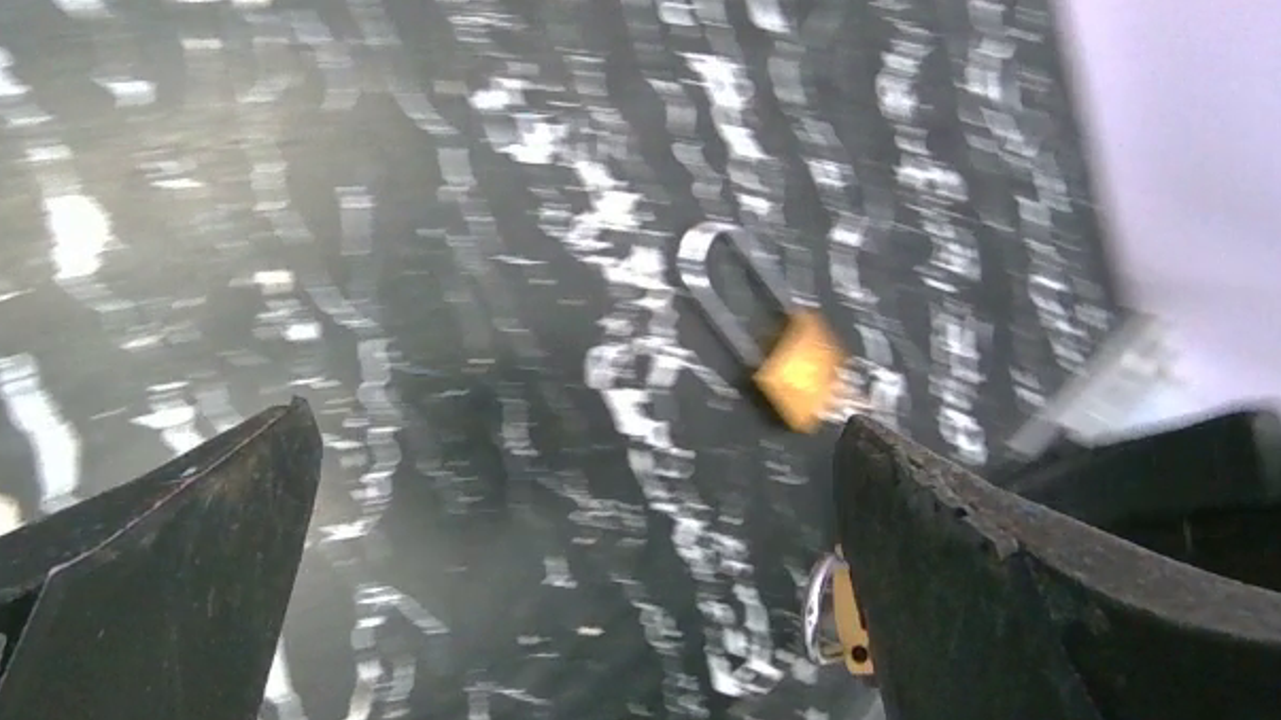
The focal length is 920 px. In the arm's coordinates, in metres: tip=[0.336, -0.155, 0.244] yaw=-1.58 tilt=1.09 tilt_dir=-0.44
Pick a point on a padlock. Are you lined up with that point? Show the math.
Padlock: pixel (799, 370)
Going straight down, the gripper lands at: (169, 385)
Error right in the image ≈ 0.317 m
Error up in the image ≈ 0.006 m
Image right, in the arm's axes = (cos(yaw), sin(yaw)) = (cos(-1.58), sin(-1.58)) = (-0.009, -1.000)
Image up, in the arm's axes = (-sin(yaw), cos(yaw)) = (1.000, -0.009)
Move = error right × image right + error up × image up = 0.317 × (-0.009, -1.000) + 0.006 × (1.000, -0.009) = (0.003, -0.317) m
New position = tip + move = (0.336, -0.155) + (0.003, -0.317) = (0.339, -0.472) m
Length of the move = √(0.003² + (-0.317)²) = 0.317 m
Lined up (within 0.02 m)? 0.317 ≥ 0.02, so no
